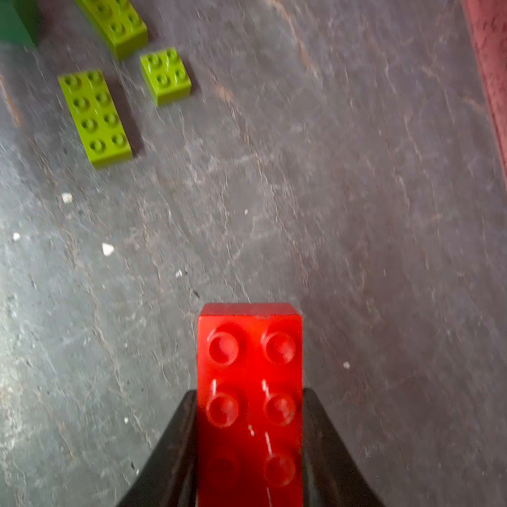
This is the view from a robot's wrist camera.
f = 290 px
[request] you're the gripper. is the red brick at pixel x=249, y=372 less than 4.4 cm from your fingertips?
[A] No [B] Yes
[reply] B
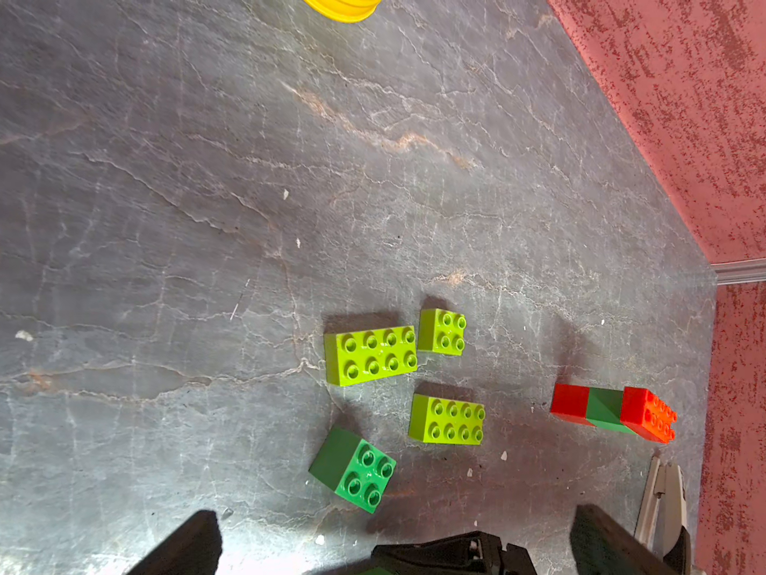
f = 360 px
[request] you're the gripper. is the dark green square brick at pixel x=353, y=469 less than 20 cm from your fingertips?
[A] No [B] Yes
[reply] B
